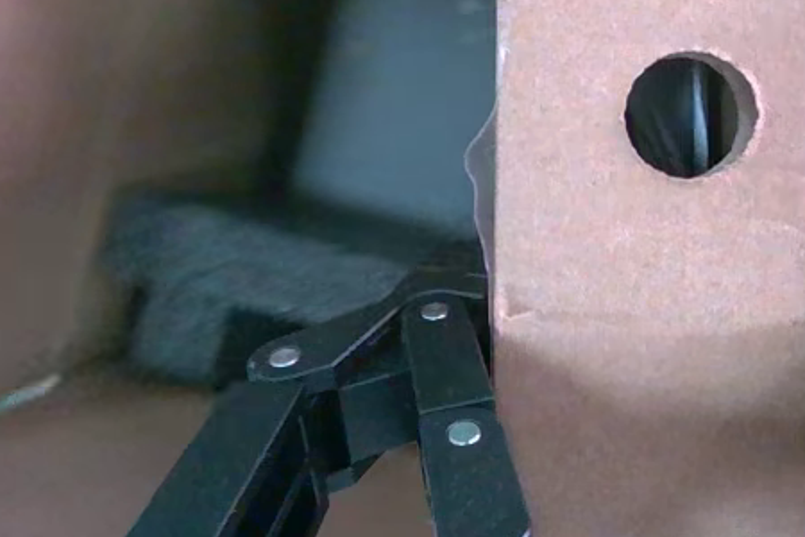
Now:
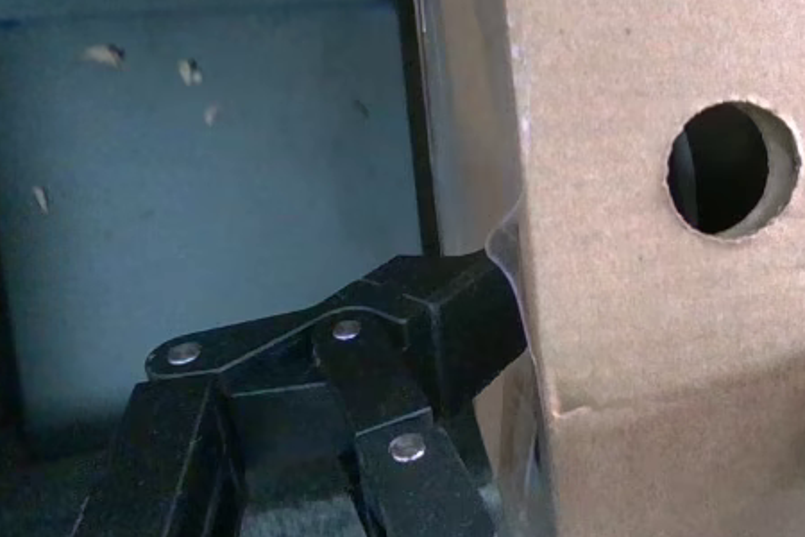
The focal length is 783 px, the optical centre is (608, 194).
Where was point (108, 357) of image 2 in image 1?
[353, 163]
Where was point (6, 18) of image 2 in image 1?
out of view
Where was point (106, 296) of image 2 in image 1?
[366, 128]
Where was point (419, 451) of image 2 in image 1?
on the gripper
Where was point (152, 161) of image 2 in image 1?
[428, 54]
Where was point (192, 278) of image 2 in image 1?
[421, 137]
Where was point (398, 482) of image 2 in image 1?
on the gripper
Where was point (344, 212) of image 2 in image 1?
hidden
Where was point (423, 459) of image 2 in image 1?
on the gripper
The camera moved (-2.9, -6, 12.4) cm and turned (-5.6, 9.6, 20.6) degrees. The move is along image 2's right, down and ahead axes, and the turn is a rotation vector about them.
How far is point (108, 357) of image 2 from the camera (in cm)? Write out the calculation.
In image 1: (353, 163)
Lens distortion: small
Without the rotation = (353, 163) rotated by (5.6, -9.6, -20.6) degrees = (192, 206)
Parallax in y = 206 - 357 = -151 px
Pixels from centre = 206 - 194 = 12 px
Depth = (focal length · move down - pixels from centre · move ahead) / parallax = (783 · (-6) - 12 · 12.4) / (-151) = (-4698 - 148.8) / (-151) = -4846.8 / (-151) = 32.1 cm
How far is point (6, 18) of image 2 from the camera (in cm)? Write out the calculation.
In image 1: out of view, so can't triangulate
Depth by eye ≈ 29.7 cm
